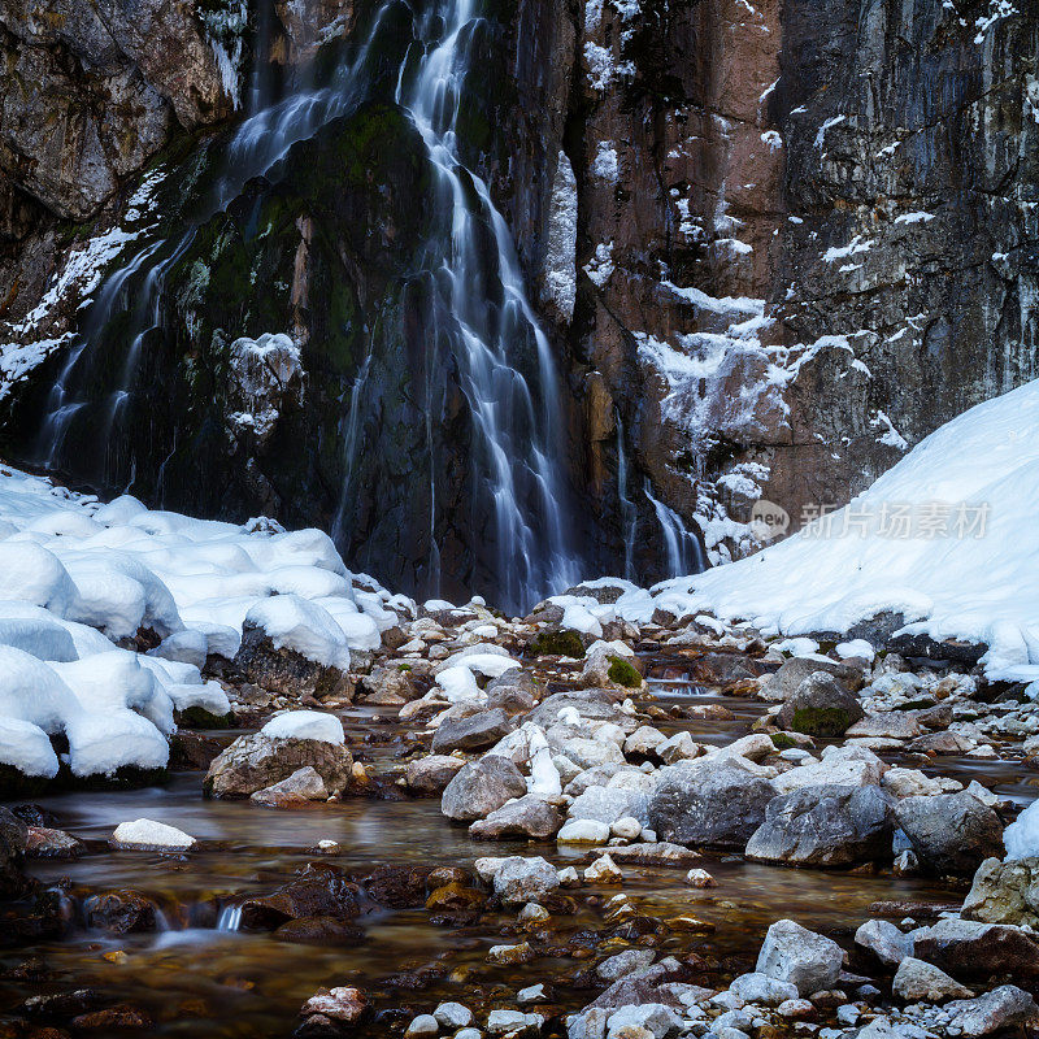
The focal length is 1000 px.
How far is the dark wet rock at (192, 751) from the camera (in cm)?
600.8
